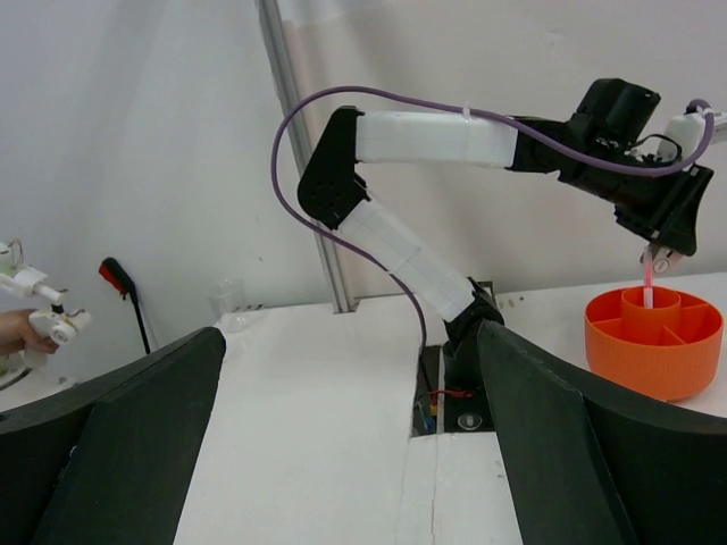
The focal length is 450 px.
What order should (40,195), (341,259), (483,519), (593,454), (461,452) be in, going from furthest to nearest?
(40,195) > (341,259) > (461,452) > (483,519) > (593,454)

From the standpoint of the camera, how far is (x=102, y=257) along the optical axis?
1.090 meters

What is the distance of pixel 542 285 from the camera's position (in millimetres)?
892

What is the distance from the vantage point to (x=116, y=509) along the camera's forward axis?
86 mm

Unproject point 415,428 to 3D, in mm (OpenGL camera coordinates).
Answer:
(65, -201, -590)

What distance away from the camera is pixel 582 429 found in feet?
0.256

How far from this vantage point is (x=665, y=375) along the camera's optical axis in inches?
19.82

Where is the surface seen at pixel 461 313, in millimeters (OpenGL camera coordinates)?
(123, -48, -572)

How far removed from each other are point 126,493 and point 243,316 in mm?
901

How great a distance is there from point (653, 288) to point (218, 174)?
809mm

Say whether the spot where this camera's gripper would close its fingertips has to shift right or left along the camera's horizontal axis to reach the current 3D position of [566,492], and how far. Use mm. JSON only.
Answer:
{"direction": "right", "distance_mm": 44}

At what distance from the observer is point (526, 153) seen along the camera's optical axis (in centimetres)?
49.9

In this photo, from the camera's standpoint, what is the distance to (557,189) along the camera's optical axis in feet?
2.663

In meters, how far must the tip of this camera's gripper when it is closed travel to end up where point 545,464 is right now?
0.073

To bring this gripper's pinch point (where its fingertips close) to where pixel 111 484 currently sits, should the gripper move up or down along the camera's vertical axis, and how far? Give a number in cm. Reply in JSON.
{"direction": "down", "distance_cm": 2.1}

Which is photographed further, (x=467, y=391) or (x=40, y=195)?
(x=40, y=195)

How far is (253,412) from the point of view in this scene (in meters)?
0.685

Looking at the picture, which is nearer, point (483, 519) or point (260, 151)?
point (483, 519)

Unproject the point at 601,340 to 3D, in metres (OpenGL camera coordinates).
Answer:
(0.285, -0.078, -0.539)

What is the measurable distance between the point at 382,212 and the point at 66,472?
0.478 metres

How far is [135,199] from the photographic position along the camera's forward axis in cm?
100.9

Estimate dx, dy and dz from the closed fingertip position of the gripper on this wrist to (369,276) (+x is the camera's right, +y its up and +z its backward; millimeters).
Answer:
(14, 18, -809)

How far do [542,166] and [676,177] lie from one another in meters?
0.153

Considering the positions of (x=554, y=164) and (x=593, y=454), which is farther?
(x=554, y=164)

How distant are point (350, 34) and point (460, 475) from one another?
0.712m

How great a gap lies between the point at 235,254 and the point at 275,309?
0.154 meters

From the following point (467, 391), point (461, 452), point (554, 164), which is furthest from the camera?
point (467, 391)
